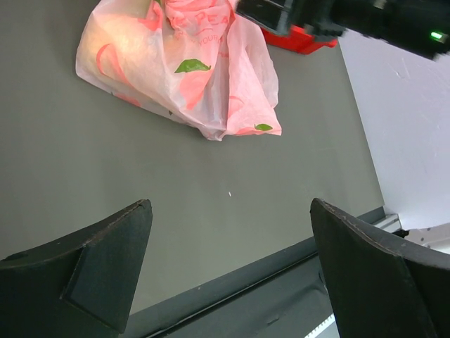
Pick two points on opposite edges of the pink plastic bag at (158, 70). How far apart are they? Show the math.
True span ≈ 27.4 cm
Edges: (76, 70), (273, 70)
Span in the image = 273 − 76 = 197 px
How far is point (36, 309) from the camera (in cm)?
6.4
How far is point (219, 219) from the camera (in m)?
0.43
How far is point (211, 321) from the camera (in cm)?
38.7
